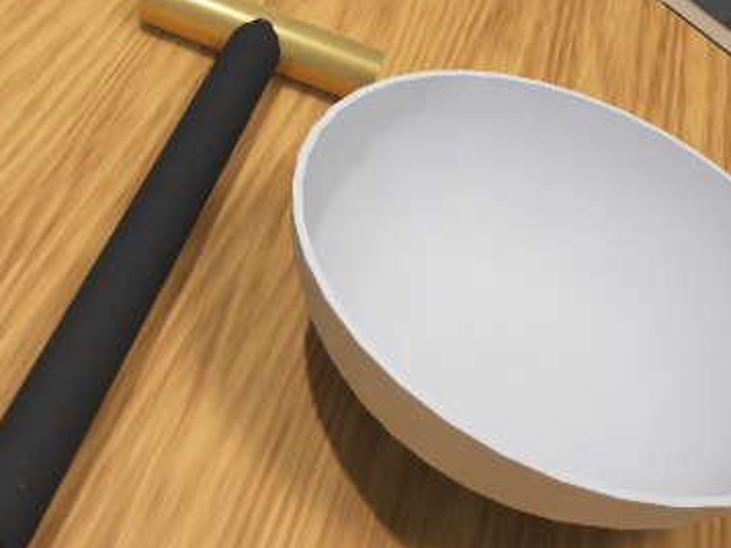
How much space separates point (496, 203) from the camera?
47.8 centimetres

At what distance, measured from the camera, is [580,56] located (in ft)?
2.039

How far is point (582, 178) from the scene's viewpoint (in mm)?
480

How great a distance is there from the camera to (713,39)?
0.674m

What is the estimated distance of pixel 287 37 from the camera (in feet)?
1.680

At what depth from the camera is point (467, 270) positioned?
1.540 ft

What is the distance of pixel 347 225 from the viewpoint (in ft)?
1.433

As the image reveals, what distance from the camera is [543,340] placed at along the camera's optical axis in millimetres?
458

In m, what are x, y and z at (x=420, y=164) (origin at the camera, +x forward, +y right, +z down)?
(0.463, 0.021, -0.043)

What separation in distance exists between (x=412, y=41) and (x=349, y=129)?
17.0cm

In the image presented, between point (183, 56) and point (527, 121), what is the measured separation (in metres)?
0.156

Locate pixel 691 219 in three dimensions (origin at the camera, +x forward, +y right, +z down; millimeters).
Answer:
(468, 123, -21)
